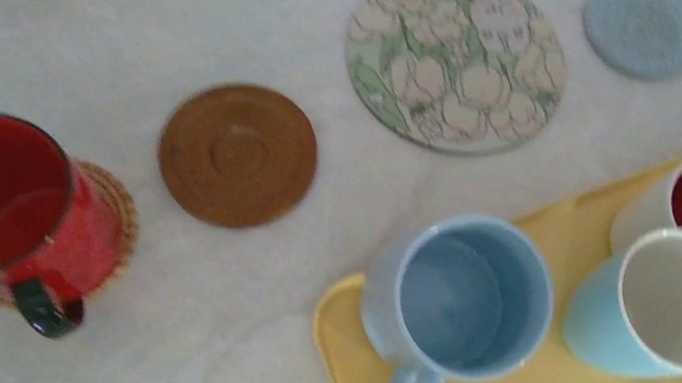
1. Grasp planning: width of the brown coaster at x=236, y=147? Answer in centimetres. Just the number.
10.7
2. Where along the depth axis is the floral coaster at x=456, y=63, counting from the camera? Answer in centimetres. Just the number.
44.3
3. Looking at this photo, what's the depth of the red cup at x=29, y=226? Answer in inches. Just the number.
13.6
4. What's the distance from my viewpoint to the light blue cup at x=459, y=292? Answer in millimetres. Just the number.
380
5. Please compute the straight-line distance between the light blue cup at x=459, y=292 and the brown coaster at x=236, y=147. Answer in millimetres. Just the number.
188
